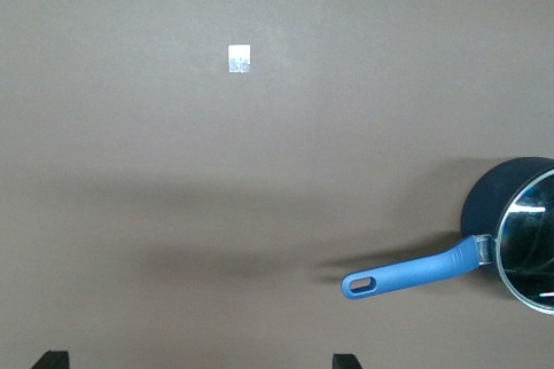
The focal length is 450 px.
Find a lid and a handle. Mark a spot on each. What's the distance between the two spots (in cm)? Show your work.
Lid: at (546, 222), depth ≈ 52.0 cm
Handle: at (468, 254), depth ≈ 47.9 cm
Gap in the image plane ≈ 11.9 cm
Depth gap = 52.0 - 47.9 = 4.1 cm
Distance = √(gap in the image plane² + depth gap²) = √(11.9² + 4.1²) = 12.6 cm
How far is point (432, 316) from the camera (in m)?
0.582
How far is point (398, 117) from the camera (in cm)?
53.1
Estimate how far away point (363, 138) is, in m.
0.534
